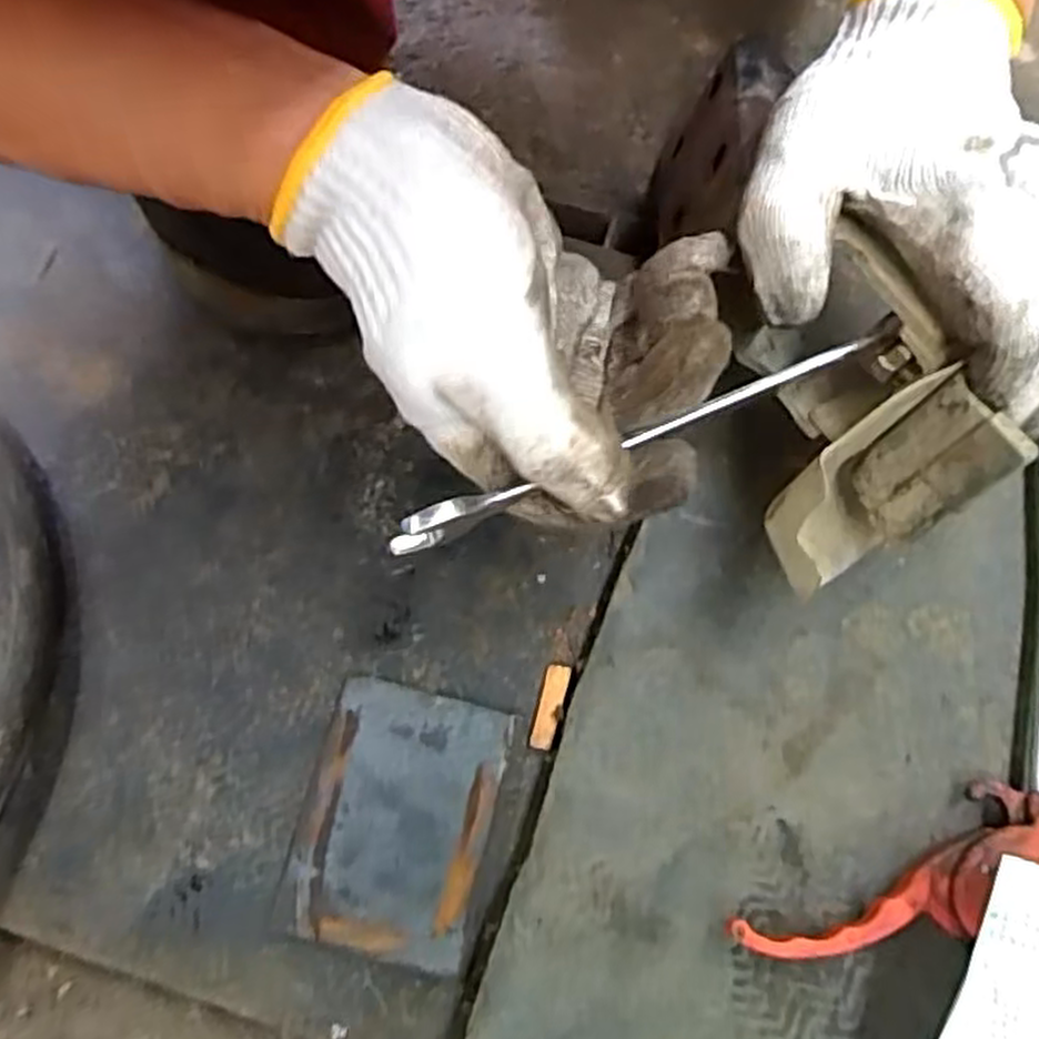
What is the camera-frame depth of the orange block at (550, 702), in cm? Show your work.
Edges: (561, 664), (539, 751)
True span parallel to the image plane ≈ 3.6 cm
Span in the image = √((561 − 539)² + (751 − 664)²) = 90 px
Focal length ≈ 880 px
Distance = focal length × true span ÷ span in the image = 880 × 3.6 ÷ 90 = 35.2 cm
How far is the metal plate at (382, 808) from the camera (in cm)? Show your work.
Edges: (427, 692), (361, 954)
True span parallel to the image plane ≈ 10.4 cm
Span in the image = √((427 − 361)² + (954 − 692)²) = 270 px
Distance = focal length × true span ÷ span in the image = 880 × 10.4 ÷ 270 = 33.9 cm
